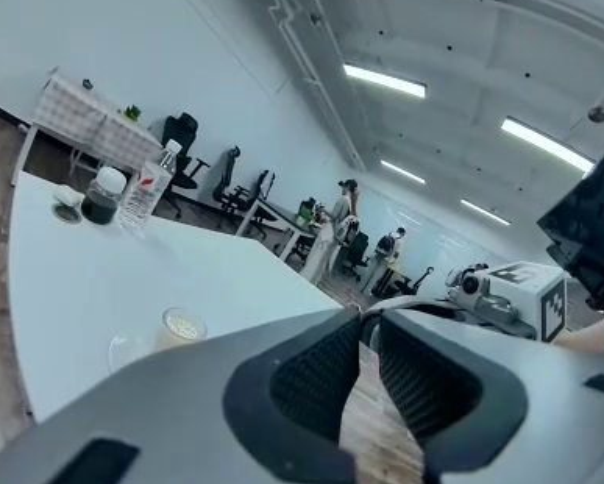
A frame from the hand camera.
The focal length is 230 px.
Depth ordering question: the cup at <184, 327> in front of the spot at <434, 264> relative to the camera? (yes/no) Yes.
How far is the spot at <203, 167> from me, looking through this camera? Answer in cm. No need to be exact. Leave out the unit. 336
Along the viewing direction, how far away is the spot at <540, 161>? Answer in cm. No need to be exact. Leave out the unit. 242
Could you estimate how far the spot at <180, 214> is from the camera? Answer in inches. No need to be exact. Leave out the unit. 113
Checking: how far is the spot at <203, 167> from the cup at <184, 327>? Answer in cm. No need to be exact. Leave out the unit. 354
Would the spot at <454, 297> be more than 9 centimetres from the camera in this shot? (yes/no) Yes.
